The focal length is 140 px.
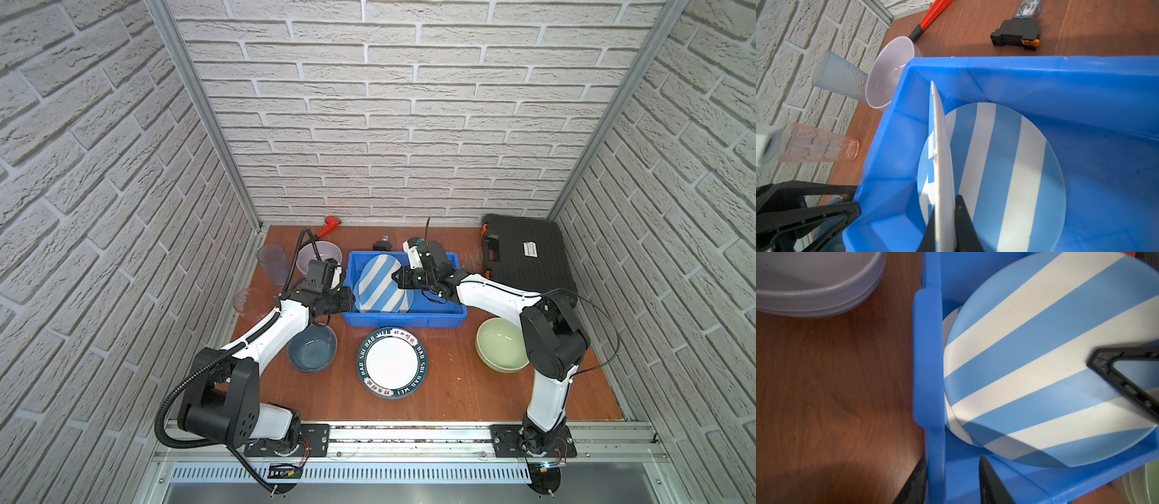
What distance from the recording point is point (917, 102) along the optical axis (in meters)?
0.230

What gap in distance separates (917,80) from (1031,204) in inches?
8.35

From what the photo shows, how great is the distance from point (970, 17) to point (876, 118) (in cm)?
34.0

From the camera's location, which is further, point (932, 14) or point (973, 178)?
point (932, 14)

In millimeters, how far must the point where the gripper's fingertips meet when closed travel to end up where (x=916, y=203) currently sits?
180

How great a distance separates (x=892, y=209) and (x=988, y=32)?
339 mm

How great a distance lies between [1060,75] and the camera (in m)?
0.105

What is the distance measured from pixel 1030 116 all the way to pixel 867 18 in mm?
645

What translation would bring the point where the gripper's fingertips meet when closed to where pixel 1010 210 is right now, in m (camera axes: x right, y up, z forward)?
(0.072, -0.045, 0.070)

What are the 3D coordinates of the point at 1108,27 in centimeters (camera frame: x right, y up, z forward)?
(19.3, 10.8, 17.0)

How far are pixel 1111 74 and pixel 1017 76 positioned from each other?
57mm

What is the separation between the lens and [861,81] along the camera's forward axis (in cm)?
35.7

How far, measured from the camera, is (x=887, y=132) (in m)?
0.203

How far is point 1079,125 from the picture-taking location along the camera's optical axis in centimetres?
15.6

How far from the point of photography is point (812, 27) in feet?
1.394

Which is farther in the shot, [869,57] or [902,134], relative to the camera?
[869,57]

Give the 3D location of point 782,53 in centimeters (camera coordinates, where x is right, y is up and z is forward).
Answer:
(-46.4, 18.1, 39.2)

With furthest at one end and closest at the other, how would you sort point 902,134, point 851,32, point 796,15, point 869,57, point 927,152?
point 869,57 > point 851,32 > point 796,15 > point 927,152 > point 902,134

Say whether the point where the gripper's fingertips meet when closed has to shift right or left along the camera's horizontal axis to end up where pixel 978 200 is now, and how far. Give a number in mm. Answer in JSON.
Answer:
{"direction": "right", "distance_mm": 39}

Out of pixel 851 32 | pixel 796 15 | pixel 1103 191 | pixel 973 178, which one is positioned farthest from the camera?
pixel 851 32

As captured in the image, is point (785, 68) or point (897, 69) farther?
point (785, 68)

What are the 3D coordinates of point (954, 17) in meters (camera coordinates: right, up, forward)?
(0.012, 0.231, 0.331)

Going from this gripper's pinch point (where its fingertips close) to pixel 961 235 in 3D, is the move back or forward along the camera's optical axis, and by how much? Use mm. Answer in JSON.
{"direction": "back", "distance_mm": 33}

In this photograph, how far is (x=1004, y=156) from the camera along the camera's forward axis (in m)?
0.181

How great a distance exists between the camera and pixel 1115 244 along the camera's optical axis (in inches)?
4.86

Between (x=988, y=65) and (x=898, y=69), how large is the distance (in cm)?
28.6

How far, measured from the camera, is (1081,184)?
143mm
